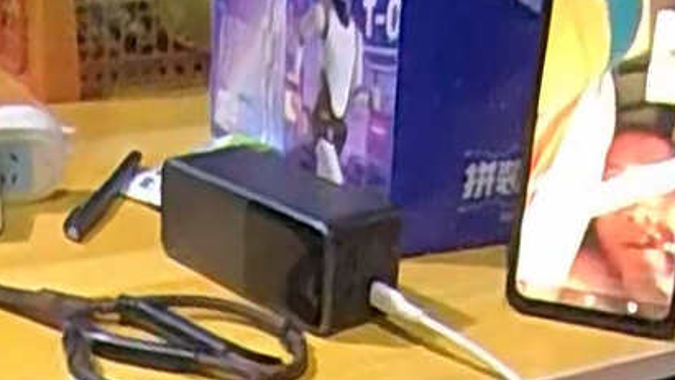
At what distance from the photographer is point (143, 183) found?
26.91 inches

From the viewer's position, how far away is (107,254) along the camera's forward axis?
0.59m

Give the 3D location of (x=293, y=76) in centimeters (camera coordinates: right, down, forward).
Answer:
(-2.4, -6.2, 64.0)

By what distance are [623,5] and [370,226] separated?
145 mm

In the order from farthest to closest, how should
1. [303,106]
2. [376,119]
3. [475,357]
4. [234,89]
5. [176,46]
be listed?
[176,46] > [234,89] > [303,106] > [376,119] > [475,357]

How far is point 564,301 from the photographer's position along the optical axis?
550 mm

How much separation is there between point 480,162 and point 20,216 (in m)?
0.24

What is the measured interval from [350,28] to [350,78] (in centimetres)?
2.5

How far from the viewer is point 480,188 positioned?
603 millimetres

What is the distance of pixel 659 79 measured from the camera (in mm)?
530

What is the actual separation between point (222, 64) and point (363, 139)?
7.06 inches

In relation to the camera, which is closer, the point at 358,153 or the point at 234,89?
the point at 358,153

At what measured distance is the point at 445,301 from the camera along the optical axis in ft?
1.83

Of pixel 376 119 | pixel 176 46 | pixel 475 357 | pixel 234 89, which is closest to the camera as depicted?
pixel 475 357

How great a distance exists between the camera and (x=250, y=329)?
0.51 metres

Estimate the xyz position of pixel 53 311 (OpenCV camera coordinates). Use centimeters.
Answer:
(-12.7, 5.4, 51.7)

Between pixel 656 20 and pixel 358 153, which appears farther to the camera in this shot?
pixel 358 153

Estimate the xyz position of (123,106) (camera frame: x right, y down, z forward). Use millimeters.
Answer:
(-154, -60, 837)

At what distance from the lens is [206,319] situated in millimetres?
512

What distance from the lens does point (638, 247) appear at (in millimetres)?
548

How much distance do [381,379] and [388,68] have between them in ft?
0.48

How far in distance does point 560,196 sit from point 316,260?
115mm

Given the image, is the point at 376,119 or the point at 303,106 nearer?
the point at 376,119
